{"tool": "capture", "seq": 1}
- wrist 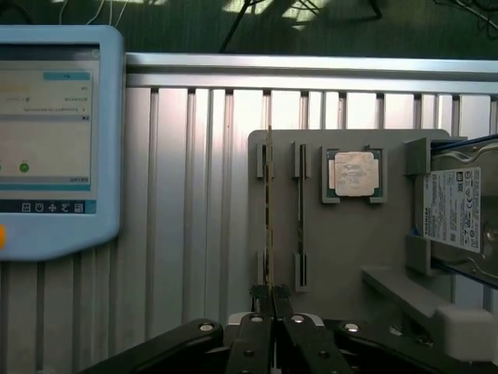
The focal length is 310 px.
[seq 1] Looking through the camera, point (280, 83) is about 324 millimeters away.
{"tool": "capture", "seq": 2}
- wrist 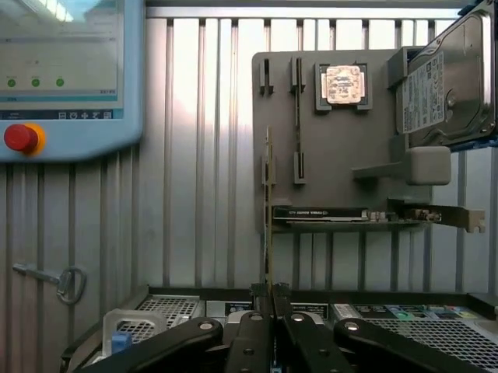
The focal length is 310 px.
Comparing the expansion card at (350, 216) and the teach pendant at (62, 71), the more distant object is the teach pendant.
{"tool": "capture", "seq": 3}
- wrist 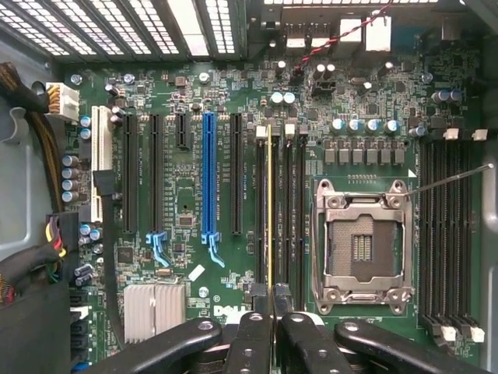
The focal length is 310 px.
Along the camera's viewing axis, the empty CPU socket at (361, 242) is 233 millimeters out.
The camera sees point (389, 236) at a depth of 232 millimeters.
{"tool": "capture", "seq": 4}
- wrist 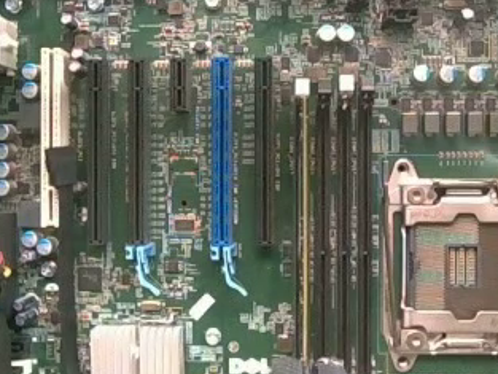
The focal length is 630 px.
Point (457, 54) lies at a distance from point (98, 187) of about 187 millimeters.
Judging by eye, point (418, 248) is 302 millimeters from the camera.
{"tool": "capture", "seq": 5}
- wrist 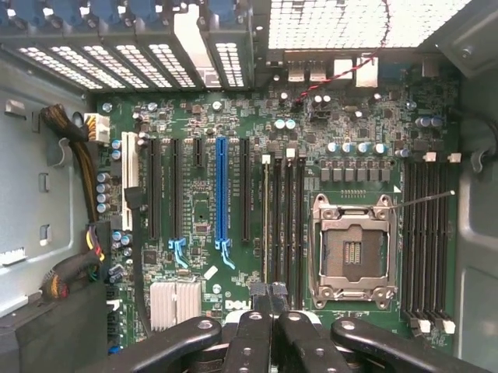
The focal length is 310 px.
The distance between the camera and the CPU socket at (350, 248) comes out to 272 millimeters.
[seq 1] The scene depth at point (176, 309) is 323 millimeters.
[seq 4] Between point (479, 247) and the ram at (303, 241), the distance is 85 millimeters.
